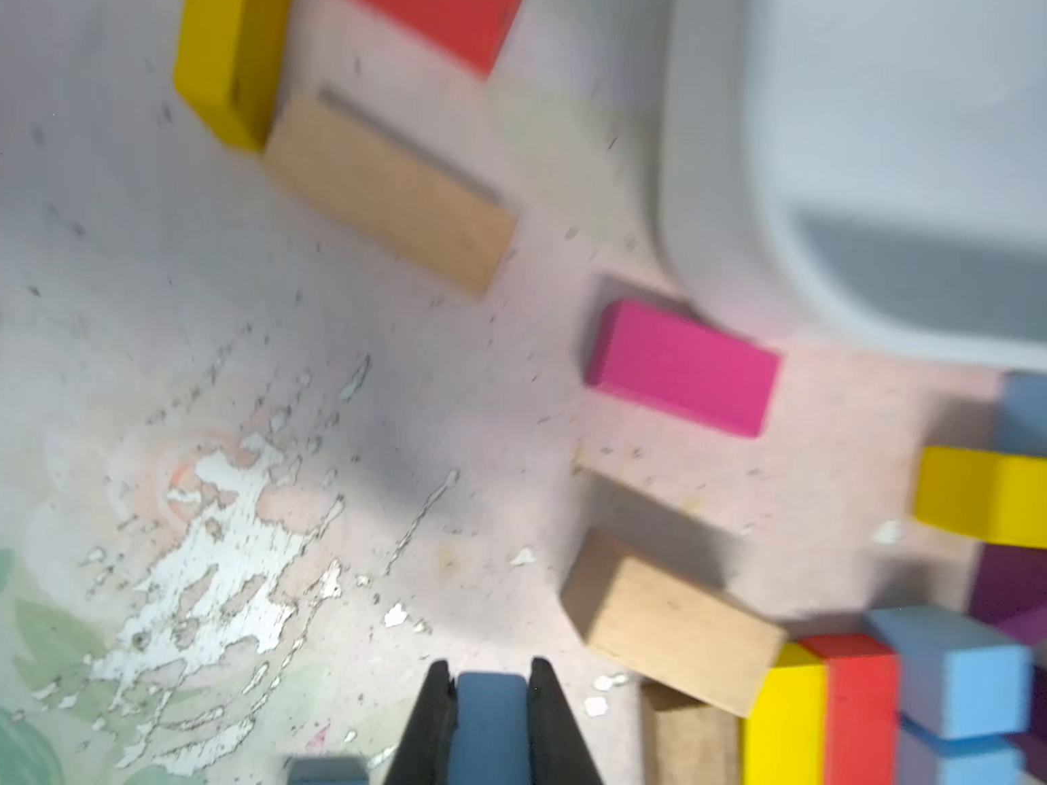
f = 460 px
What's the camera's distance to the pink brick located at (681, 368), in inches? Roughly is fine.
6 in
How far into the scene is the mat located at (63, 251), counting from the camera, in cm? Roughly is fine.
14 cm
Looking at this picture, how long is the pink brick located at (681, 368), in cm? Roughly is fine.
6 cm
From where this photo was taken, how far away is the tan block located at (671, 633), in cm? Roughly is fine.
14 cm
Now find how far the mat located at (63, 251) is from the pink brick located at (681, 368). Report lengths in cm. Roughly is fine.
19 cm
